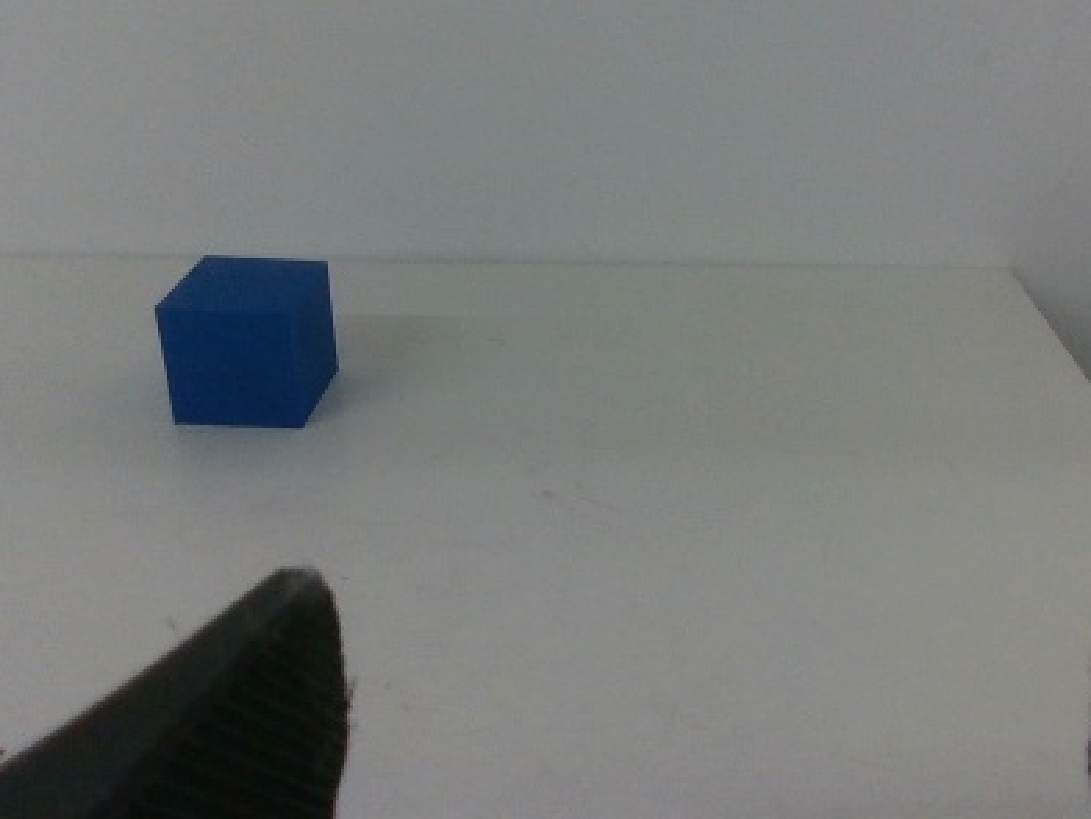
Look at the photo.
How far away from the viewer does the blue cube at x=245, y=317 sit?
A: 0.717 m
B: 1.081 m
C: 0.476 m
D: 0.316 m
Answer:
C
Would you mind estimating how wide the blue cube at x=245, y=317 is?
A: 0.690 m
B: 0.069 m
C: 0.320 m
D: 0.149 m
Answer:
B
